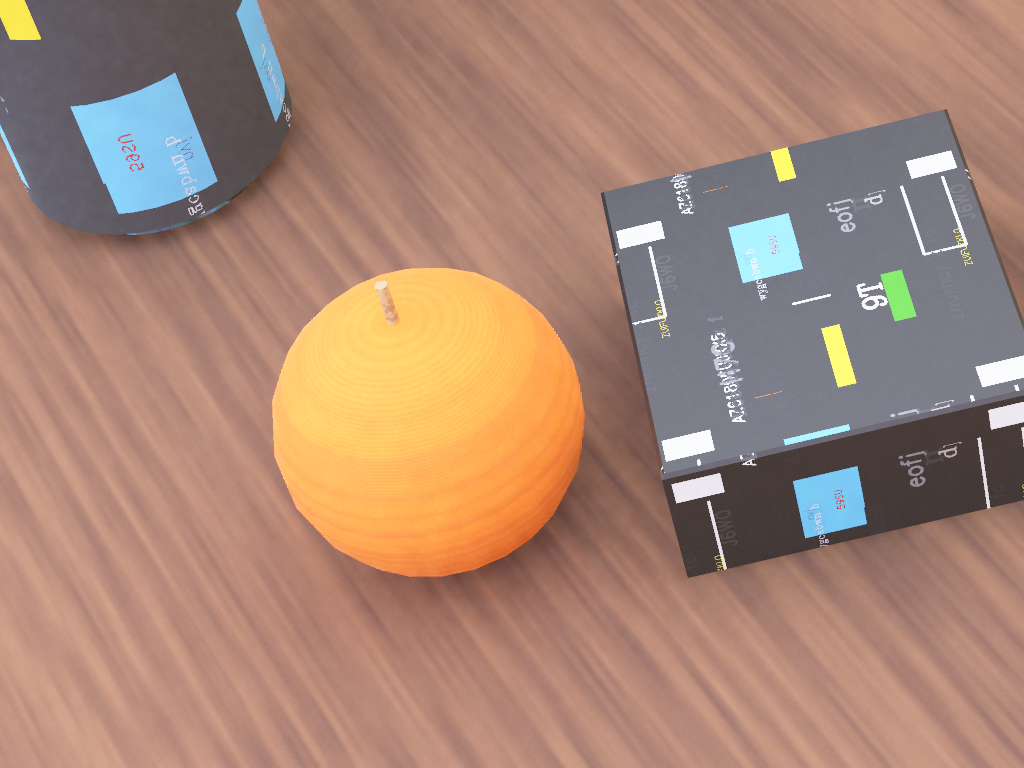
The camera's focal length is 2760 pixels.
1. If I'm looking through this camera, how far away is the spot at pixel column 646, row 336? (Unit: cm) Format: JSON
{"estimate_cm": 56.5}
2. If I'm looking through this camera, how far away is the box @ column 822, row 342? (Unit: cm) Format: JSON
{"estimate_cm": 55.3}
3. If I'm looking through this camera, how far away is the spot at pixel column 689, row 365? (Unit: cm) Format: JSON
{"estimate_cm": 55.6}
